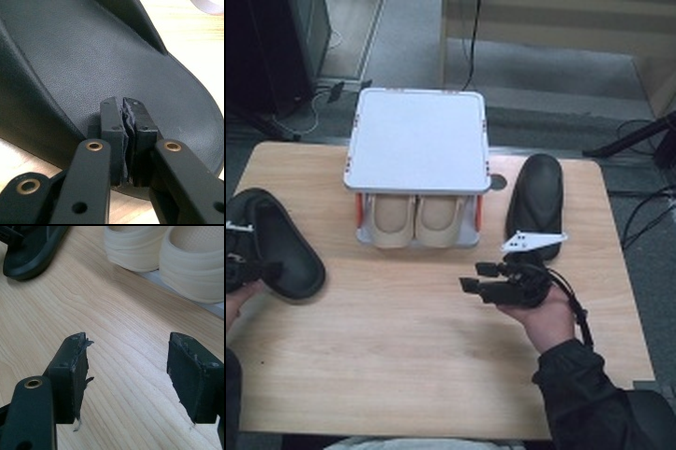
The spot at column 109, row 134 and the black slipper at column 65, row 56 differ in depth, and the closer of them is the spot at column 109, row 134.
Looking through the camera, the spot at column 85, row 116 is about 0.107 m away.
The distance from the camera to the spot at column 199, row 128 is 0.138 m.
